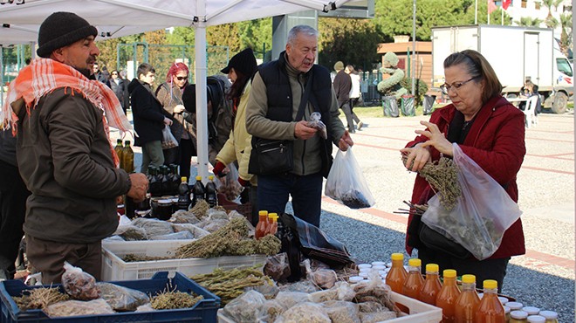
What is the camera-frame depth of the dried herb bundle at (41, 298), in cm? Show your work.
Edges: (17, 305), (66, 294)
Physical size across the view ≈ 19.0 cm
Apparent size = √((66 − 17)² + (305 − 294)²) = 50 px
Focal length ≈ 700 px
Depth = focal length × physical size ÷ apparent size = 700 × 19.0 ÷ 50 = 266.0 cm
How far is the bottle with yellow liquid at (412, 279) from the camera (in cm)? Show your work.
Edges: (418, 259), (411, 298)
Physical size across the view ≈ 17.4 cm
Apparent size = √((418 − 411)² + (298 − 259)²) = 40 px
Depth = focal length × physical size ÷ apparent size = 700 × 17.4 ÷ 40 = 304.5 cm
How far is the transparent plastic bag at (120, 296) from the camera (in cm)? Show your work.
Edges: (97, 287), (149, 301)
Physical size across the view ≈ 21.4 cm
Apparent size = √((149 − 97)² + (301 − 287)²) = 54 px
Depth = focal length × physical size ÷ apparent size = 700 × 21.4 ÷ 54 = 277.4 cm
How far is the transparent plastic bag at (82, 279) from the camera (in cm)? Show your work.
Edges: (61, 276), (99, 293)
Physical size across the view ≈ 16.2 cm
Apparent size = √((99 − 61)² + (293 − 276)²) = 42 px
Depth = focal length × physical size ÷ apparent size = 700 × 16.2 ÷ 42 = 270.0 cm
